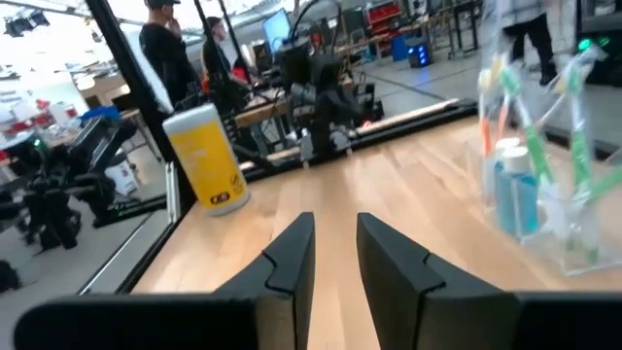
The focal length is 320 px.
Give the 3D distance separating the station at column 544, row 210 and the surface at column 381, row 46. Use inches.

257.7 inches

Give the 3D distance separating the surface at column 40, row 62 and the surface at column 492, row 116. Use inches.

221.4 inches

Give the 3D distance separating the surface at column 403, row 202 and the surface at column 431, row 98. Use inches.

157.5 inches

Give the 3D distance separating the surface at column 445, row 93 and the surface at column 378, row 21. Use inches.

101.8 inches

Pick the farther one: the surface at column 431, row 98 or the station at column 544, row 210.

The surface at column 431, row 98 is the farther one.

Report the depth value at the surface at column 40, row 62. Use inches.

It's 166.3 inches away.

